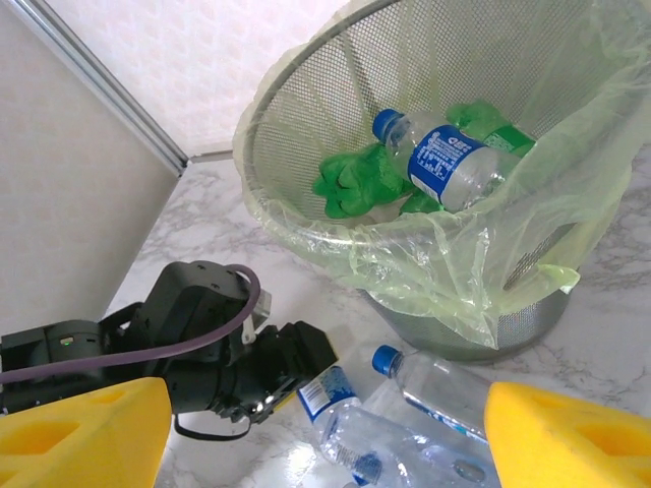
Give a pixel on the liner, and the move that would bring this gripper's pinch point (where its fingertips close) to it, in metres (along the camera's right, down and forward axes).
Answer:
[407,273], offset (0.041, -0.022, 0.111)

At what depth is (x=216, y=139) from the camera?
867mm

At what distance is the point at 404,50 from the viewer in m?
0.37

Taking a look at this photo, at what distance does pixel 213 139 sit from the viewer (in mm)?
870

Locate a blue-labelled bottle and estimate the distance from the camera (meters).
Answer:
(448, 164), 0.301 meters

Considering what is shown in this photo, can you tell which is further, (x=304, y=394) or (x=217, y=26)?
(x=217, y=26)

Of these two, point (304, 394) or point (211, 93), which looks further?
point (211, 93)

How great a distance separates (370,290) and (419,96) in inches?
9.83

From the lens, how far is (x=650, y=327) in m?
0.38

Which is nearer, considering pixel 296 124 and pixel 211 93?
pixel 296 124

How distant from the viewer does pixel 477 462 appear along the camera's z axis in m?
0.35

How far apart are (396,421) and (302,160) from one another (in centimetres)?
28.6

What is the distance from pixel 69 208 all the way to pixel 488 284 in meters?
0.79

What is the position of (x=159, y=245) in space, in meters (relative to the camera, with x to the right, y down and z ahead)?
(-0.320, -0.003, 0.770)

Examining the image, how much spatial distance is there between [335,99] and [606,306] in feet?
1.12

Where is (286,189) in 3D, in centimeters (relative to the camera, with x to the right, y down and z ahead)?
(-3.2, -4.8, 33.0)

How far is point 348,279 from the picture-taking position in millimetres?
249

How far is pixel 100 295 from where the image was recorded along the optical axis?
0.79m

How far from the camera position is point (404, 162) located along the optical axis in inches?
13.17
